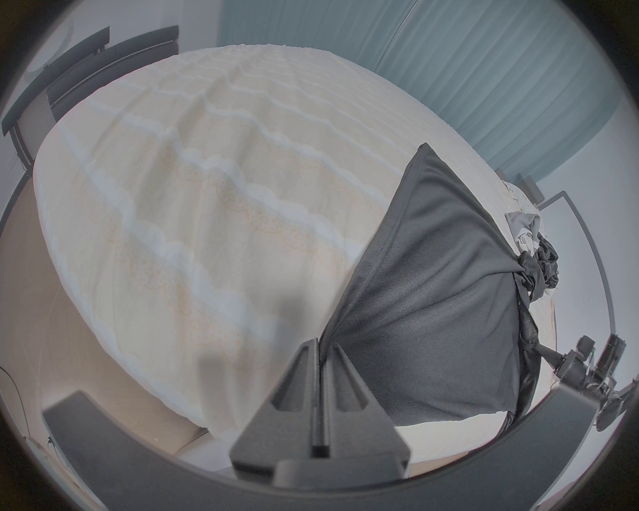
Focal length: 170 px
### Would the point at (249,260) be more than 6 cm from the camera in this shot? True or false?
true

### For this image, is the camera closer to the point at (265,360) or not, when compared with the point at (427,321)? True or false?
true

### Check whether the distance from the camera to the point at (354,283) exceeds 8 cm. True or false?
true

